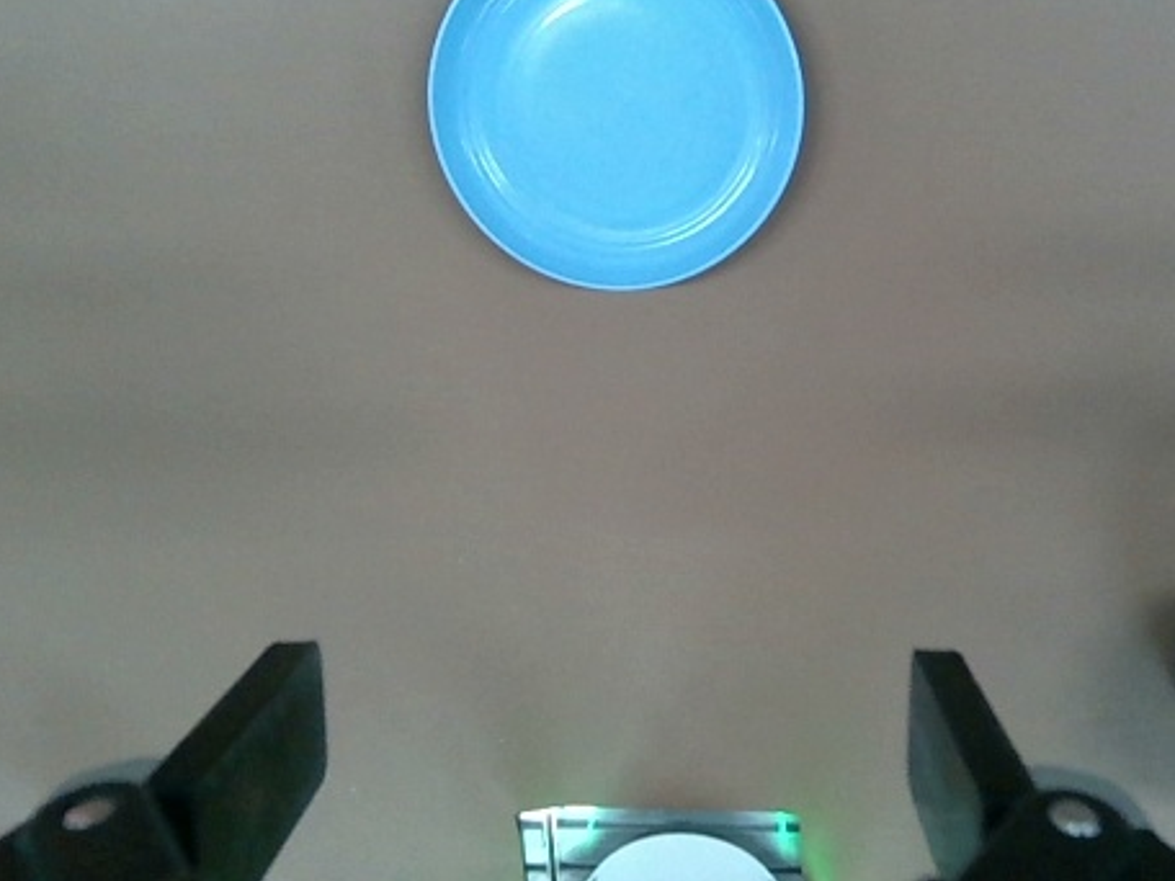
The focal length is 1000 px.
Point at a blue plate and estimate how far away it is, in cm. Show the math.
Pixel: (614, 81)
Opposite edges: (431, 100), (802, 100)
Apparent size = 802 − 431 = 371 px
True size ≈ 19.7 cm
Depth = focal length × true size / apparent size = 1000 × 19.7 / 371 = 53.1 cm
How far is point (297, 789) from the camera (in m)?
0.14
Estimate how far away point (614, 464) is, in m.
0.61
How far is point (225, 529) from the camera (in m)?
0.63
